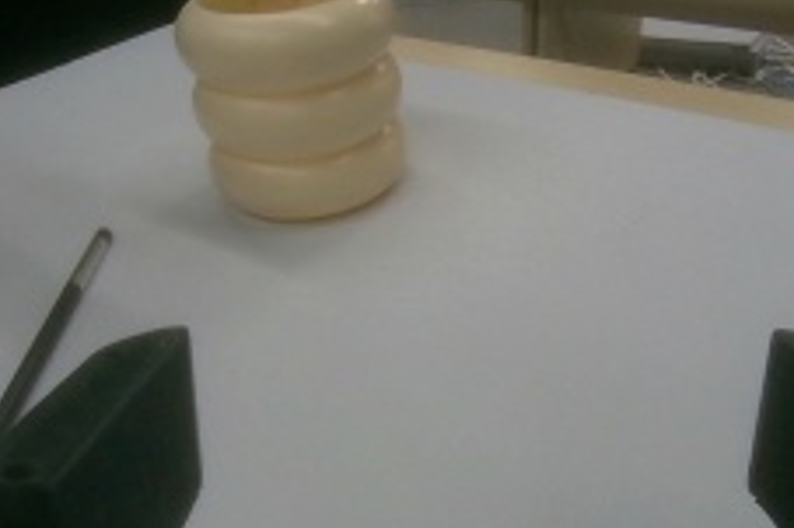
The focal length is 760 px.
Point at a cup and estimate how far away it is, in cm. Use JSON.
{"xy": [285, 29], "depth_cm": 32.0}
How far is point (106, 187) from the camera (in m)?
0.422
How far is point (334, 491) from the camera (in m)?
0.239
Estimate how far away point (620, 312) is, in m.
0.298
